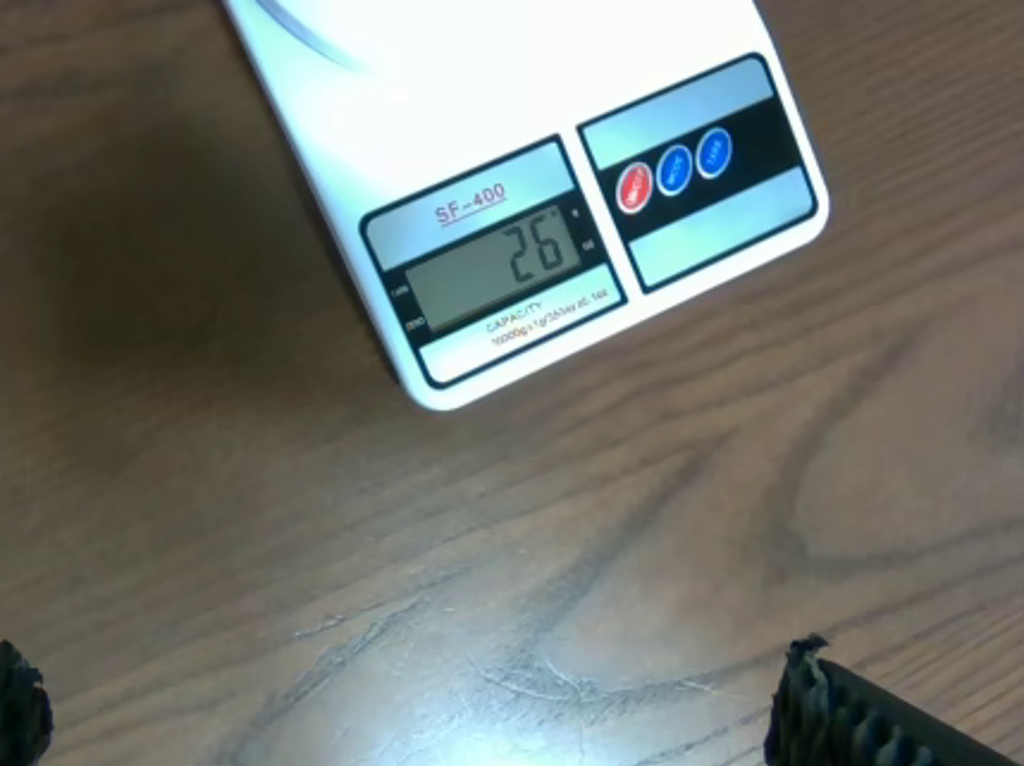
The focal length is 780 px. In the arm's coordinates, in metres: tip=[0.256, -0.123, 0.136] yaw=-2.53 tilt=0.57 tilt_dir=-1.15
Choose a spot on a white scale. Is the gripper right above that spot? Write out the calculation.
White scale: at (361, 96)
Where the gripper would land: (354, 587)
Offset right in the picture ≈ -0.002 m
Offset up in the picture ≈ 0.143 m
Picture right, in the arm's axes = (cos(yaw), sin(yaw)) = (cos(-2.53), sin(-2.53)) = (-0.819, -0.574)
Picture up, in the arm's axes = (-sin(yaw), cos(yaw)) = (0.574, -0.819)
Move = offset right · picture right + offset up · picture up = -0.002 · (-0.819, -0.574) + 0.143 · (0.574, -0.819) = (0.084, -0.116) m
Goal = tip + move = (0.256, -0.123) + (0.084, -0.116) = (0.340, -0.239) m
Distance to move = √(0.084² + (-0.116)²) = 0.143 m
Lined up (within 0.02 m)? 0.143 ≥ 0.02, so no
